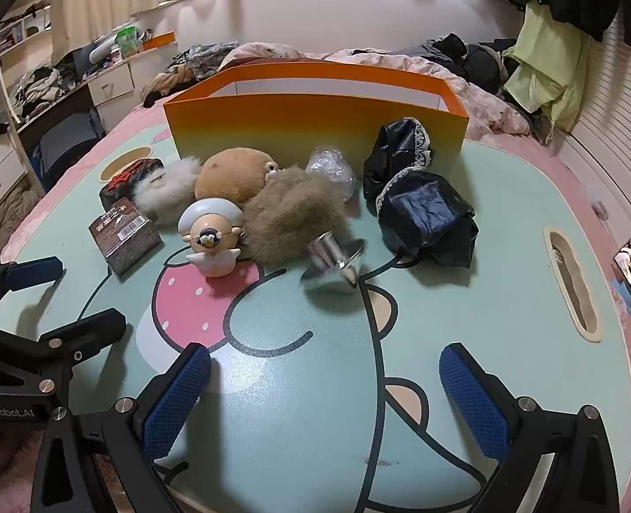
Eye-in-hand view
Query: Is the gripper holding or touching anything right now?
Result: No, nothing visible
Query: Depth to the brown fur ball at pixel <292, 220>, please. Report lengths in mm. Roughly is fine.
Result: About 131mm
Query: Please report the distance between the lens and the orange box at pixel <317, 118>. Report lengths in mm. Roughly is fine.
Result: About 167mm
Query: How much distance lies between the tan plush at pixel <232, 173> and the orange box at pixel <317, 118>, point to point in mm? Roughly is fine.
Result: About 67mm
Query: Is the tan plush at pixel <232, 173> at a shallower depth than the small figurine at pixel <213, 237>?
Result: Nope
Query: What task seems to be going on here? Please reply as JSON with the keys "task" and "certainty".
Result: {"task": "possibly picking up small items from a table and putting them in a box", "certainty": "low"}
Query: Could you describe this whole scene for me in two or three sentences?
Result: A pale green table with a cartoon design stands on a pink bed in a cluttered room, with dark gripper jaws with blue pads reaching in from the edges. On the table, a group of small items, including fluffy balls, a little figurine, a small box and a shiny metallic object, sits in front of an orange and yellow box. Clothes and other belongings are piled around the background.
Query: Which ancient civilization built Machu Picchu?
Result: The Inca civilization built Machu Picchu in the 15th century.
